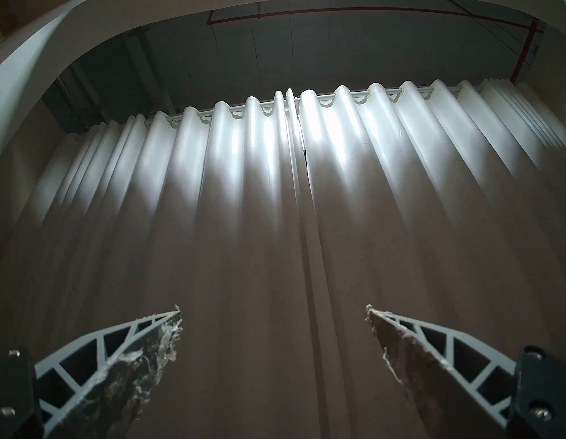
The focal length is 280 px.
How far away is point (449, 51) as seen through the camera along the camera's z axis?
11.095ft

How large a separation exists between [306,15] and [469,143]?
259.7 centimetres

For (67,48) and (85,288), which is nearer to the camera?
(67,48)

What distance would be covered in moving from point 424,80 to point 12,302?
4924 millimetres

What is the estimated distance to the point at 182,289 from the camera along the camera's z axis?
44.33 inches

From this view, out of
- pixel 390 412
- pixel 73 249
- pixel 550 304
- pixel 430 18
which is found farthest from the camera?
pixel 430 18

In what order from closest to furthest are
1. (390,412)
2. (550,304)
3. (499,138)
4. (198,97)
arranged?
(390,412) < (550,304) < (499,138) < (198,97)

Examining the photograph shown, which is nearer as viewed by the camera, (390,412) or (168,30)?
(390,412)

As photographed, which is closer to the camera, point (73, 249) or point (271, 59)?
point (73, 249)

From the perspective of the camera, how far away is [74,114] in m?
2.07

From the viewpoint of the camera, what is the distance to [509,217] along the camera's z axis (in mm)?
1198

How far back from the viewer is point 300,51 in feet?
11.26

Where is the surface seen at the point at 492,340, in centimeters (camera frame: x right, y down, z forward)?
(79.6, 45.0, 91.6)

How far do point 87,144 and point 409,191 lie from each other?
6.766ft

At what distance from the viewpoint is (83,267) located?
1.21 metres

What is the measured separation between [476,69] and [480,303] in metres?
4.08

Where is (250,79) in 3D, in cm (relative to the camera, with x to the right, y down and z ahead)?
(-44.2, -191.1, 373.7)

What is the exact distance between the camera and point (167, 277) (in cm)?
116.5

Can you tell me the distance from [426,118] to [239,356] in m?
1.65

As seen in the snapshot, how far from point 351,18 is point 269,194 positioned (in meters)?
2.95

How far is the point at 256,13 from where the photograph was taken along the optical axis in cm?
299.5

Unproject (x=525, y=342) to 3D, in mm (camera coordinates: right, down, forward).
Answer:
(942, 465, 890)

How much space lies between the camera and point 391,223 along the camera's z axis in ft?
4.05
